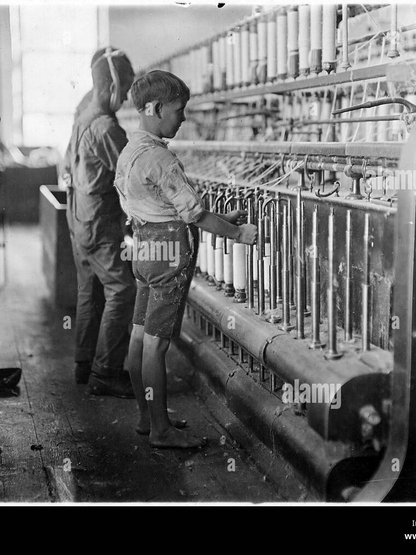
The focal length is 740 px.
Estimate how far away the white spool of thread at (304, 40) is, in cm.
373.6
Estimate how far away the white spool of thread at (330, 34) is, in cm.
354.5
